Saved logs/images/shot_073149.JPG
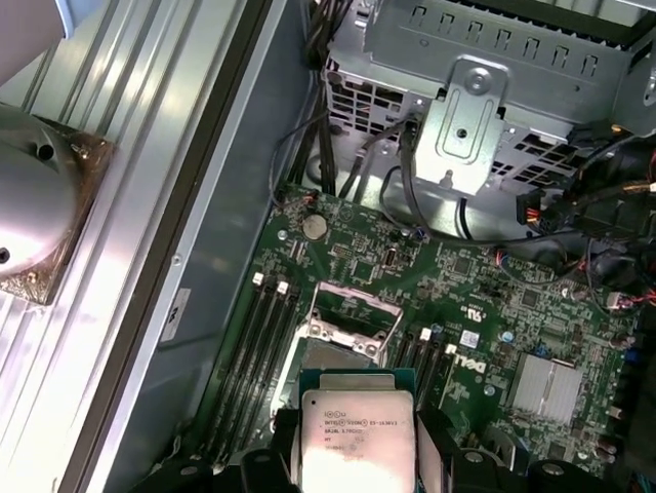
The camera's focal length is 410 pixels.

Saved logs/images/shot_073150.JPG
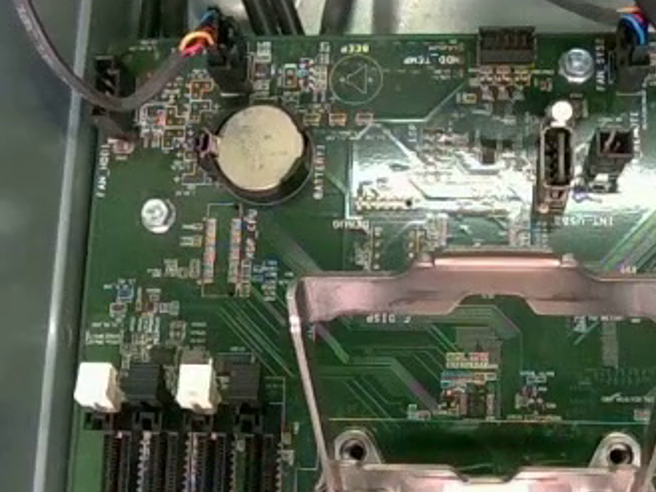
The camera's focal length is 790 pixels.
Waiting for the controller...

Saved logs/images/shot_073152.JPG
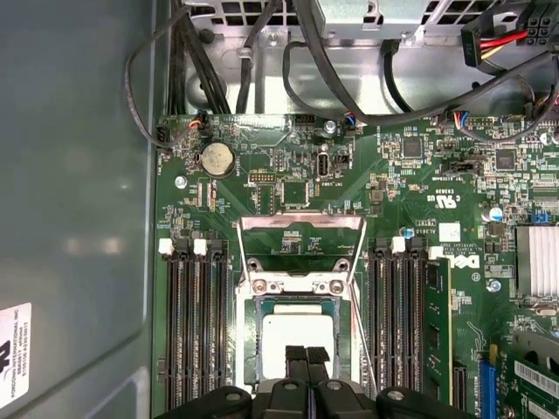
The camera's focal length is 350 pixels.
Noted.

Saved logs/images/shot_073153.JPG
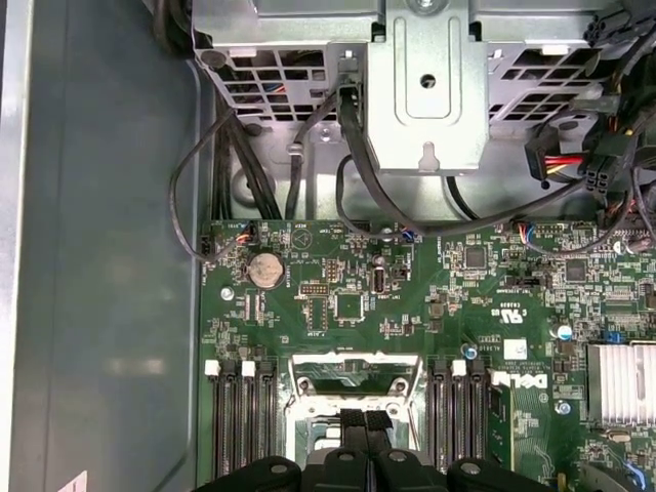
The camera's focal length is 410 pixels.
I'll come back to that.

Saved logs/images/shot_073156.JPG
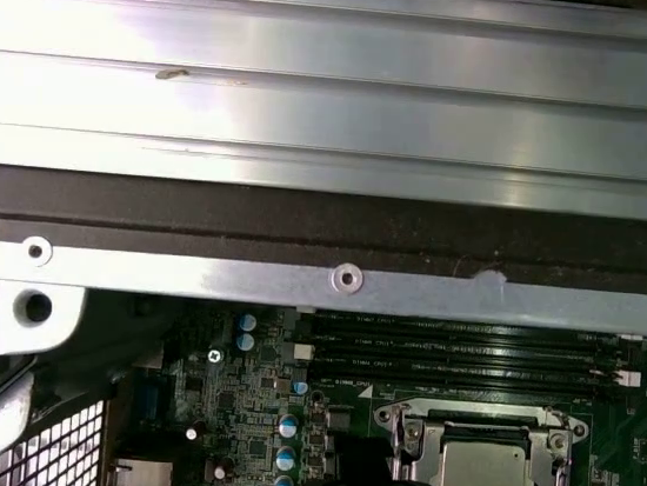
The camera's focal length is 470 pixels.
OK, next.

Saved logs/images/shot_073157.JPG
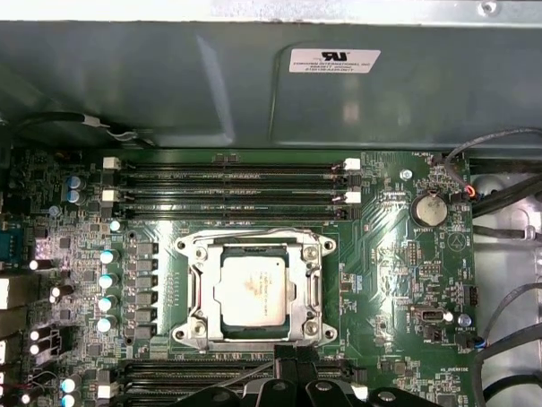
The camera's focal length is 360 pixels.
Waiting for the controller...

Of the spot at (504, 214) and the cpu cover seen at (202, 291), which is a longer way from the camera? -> the spot at (504, 214)
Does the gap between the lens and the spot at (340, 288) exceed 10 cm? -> yes
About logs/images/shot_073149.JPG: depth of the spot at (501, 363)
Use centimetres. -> 31.5 cm
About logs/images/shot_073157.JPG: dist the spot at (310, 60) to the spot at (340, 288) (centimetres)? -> 14.8 cm
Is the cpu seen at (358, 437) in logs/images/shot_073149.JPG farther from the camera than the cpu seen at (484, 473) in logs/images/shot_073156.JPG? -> no
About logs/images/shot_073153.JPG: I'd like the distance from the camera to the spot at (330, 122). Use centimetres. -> 25.3 cm
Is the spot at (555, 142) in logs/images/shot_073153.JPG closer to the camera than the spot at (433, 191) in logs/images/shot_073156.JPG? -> yes
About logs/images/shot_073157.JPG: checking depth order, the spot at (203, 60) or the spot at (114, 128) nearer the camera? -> the spot at (203, 60)
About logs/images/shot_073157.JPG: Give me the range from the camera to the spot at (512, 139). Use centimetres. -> 21.8 cm
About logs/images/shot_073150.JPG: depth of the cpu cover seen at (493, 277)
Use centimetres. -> 11.0 cm
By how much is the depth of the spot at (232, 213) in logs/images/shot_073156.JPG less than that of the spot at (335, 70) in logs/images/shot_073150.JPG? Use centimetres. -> 11.6 cm
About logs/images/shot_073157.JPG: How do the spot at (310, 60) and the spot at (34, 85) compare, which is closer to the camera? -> the spot at (310, 60)
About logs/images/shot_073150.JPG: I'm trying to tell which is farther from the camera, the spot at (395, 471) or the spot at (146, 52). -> the spot at (146, 52)
